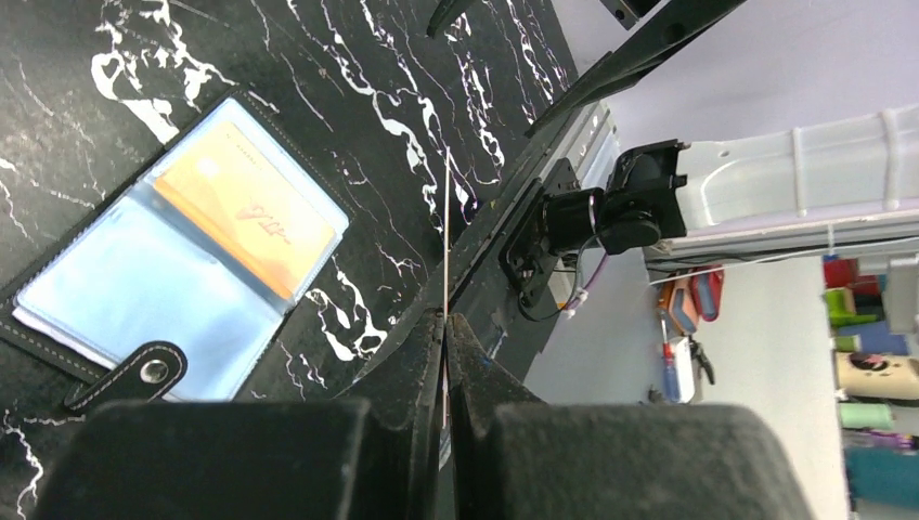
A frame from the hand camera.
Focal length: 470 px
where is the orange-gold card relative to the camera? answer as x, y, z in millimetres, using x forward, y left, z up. 237, 115, 40
